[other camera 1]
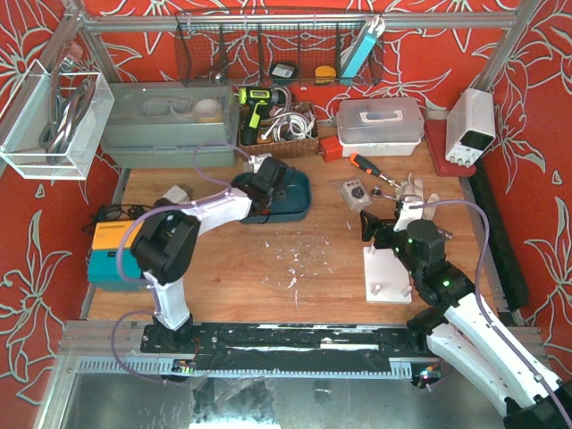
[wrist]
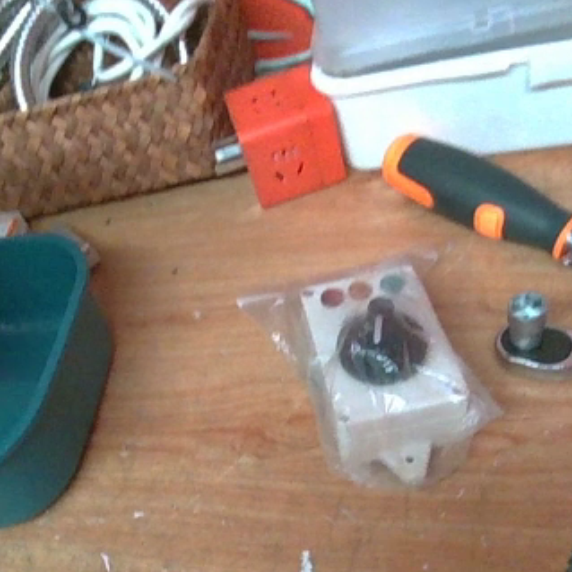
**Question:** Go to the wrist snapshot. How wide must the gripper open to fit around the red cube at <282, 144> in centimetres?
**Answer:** 5.9cm

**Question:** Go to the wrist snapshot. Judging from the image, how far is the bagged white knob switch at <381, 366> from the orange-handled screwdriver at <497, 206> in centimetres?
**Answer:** 13.3cm

